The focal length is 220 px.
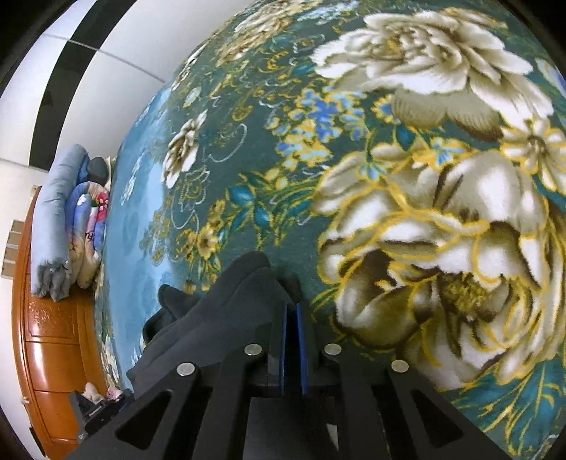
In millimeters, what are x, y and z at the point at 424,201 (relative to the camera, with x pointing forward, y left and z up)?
(123, -93, 32)

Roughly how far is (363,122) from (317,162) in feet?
0.183

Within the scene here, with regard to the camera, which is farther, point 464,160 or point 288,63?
point 288,63

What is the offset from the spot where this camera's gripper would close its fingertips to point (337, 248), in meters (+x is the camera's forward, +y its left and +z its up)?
(0.026, -0.036, 0.036)

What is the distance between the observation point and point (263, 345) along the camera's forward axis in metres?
0.084

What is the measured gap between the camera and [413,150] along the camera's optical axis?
0.427 ft

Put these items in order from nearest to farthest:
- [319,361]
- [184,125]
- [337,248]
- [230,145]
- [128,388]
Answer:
1. [319,361]
2. [337,248]
3. [230,145]
4. [184,125]
5. [128,388]

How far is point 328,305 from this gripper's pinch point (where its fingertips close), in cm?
3.8

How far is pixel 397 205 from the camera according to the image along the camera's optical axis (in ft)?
0.440

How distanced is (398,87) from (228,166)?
20.8 centimetres

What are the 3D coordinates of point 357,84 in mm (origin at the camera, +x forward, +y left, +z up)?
(162, -70, 163)

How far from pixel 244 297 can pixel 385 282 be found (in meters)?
0.100

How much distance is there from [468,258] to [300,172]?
5.93 inches

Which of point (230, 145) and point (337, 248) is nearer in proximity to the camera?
point (337, 248)

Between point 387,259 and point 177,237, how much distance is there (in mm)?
282

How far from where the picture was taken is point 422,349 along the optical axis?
109 millimetres

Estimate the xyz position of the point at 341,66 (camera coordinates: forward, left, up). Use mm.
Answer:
(175, -61, 205)

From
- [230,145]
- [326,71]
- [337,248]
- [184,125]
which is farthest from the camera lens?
[184,125]

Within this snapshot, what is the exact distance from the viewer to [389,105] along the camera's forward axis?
0.143 metres

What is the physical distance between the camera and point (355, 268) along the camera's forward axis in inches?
5.73

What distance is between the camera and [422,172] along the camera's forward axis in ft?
0.411

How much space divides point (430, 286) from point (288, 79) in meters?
0.274

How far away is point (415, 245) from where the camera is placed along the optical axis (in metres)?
0.124

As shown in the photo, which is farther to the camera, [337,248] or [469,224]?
[337,248]

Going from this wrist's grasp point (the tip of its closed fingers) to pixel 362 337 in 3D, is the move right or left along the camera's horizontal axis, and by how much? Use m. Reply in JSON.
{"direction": "right", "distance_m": 0.051}

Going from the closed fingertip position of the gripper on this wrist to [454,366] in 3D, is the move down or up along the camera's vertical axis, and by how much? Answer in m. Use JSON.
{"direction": "down", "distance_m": 0.039}

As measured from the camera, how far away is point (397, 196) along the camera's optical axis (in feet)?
0.442
